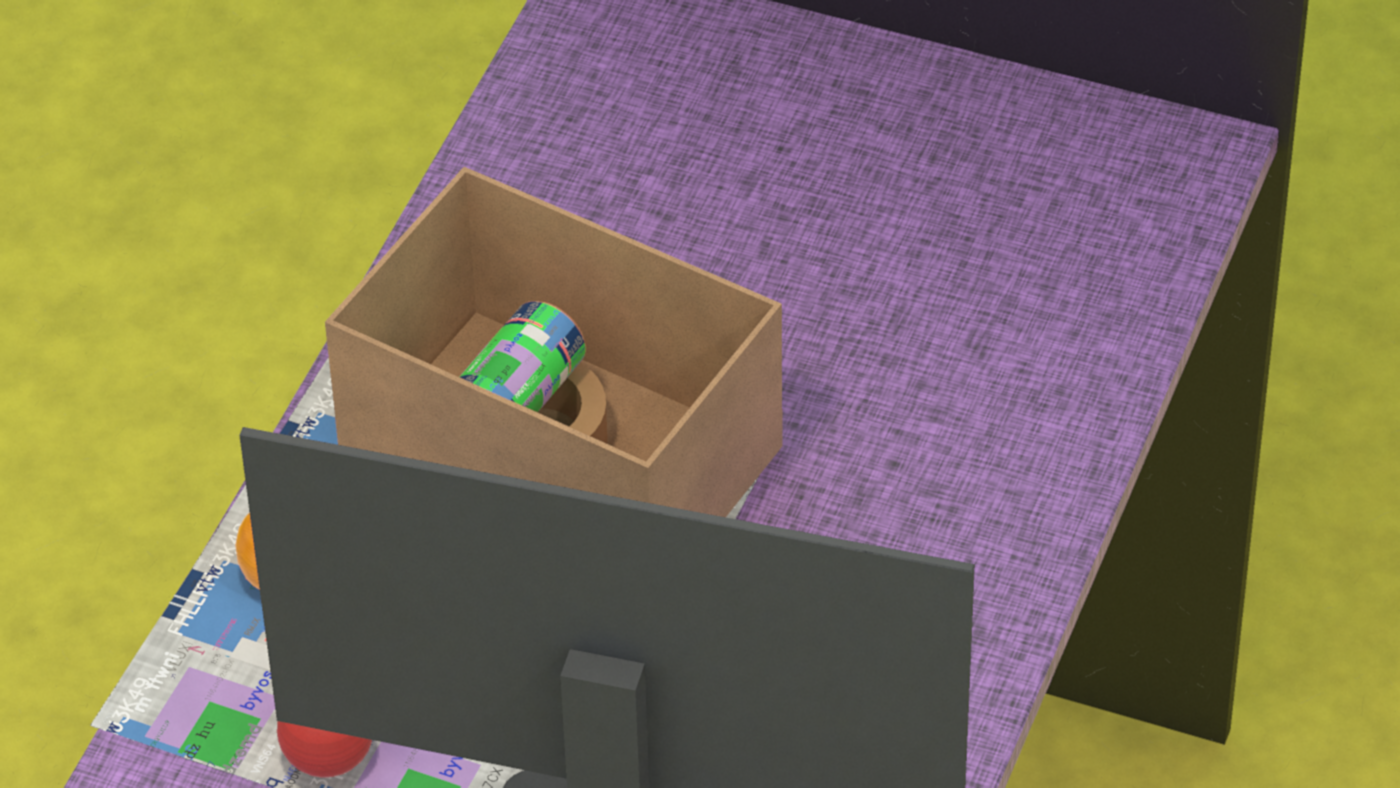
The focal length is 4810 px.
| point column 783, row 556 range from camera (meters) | 3.29 |
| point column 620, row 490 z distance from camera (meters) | 3.72 |
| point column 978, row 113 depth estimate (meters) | 4.18 |
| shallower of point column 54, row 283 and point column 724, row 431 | point column 724, row 431 |
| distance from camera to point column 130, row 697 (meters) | 3.76 |
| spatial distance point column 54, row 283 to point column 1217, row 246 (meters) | 1.64 |
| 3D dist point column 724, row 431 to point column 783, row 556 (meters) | 0.51 |
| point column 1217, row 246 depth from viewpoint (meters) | 4.06 |
